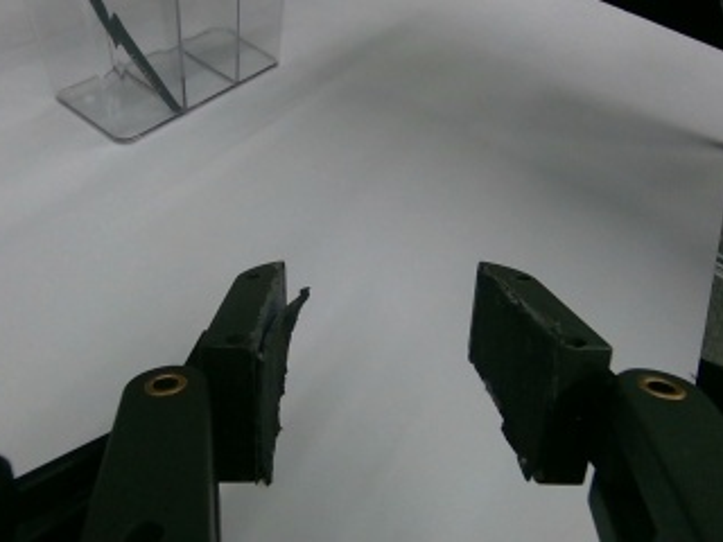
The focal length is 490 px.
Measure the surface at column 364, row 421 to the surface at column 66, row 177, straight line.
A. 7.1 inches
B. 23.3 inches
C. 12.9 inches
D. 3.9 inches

A. 7.1 inches

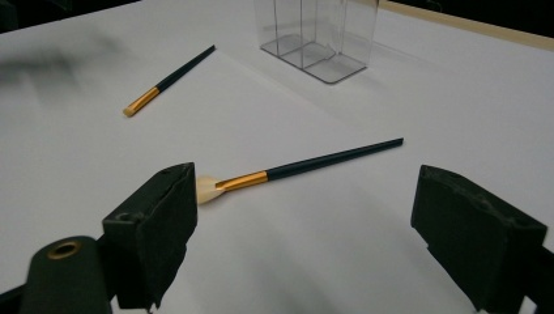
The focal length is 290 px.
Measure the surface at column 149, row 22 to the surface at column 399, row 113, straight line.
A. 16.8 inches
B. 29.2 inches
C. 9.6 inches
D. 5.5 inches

A. 16.8 inches

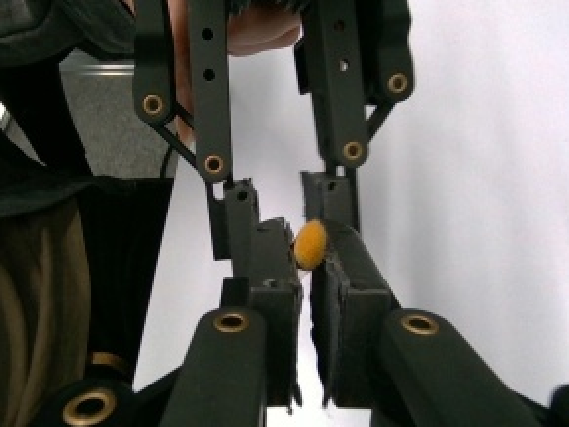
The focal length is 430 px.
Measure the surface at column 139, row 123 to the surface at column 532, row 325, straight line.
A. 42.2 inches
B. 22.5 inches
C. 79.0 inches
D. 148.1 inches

A. 42.2 inches

